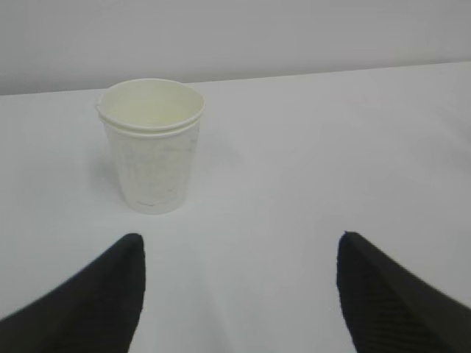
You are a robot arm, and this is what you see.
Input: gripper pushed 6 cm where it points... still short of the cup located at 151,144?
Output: Yep.
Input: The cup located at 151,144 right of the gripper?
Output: Nope.
